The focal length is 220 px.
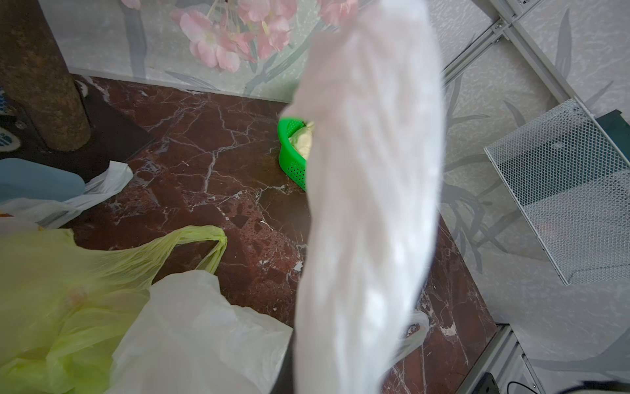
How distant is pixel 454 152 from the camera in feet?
2.473

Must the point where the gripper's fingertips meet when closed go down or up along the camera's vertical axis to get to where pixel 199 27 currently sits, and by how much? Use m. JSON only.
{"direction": "up", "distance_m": 0.174}

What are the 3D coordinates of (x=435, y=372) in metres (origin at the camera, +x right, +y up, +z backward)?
(0.260, -0.352, -0.470)

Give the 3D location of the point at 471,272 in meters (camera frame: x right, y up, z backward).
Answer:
(0.532, -0.243, -0.743)

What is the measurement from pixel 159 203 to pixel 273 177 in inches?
7.80

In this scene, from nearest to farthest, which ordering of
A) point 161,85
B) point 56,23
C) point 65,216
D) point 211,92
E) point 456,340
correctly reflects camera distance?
1. point 65,216
2. point 56,23
3. point 161,85
4. point 211,92
5. point 456,340

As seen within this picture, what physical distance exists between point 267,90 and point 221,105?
0.424 feet

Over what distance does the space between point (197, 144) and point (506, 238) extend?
0.859m

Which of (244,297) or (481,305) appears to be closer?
(244,297)

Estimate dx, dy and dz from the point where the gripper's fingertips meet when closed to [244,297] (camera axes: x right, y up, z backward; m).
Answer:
(-0.106, -0.096, -0.243)

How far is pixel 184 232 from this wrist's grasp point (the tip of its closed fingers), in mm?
284

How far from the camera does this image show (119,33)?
34.8 centimetres

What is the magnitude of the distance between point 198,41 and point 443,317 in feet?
2.254

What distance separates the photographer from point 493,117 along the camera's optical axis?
26.01 inches

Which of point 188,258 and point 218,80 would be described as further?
point 218,80

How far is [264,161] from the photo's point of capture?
461mm

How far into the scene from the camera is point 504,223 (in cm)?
66.4

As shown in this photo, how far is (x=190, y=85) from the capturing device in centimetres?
45.0

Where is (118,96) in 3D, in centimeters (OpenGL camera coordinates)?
(-32.3, 15.3, -36.4)

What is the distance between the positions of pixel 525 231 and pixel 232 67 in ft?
2.707

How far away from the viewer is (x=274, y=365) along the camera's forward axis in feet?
0.638

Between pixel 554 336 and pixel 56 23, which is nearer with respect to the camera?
pixel 56 23

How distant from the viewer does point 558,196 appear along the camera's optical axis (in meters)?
0.513

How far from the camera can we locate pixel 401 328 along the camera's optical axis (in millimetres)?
71

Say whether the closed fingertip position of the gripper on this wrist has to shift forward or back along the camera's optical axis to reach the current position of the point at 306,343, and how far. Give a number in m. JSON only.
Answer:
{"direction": "back", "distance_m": 0.024}

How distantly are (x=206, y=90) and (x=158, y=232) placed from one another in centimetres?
29.9

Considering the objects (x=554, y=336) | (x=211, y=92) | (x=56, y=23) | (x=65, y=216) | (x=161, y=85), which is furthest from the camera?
(x=554, y=336)
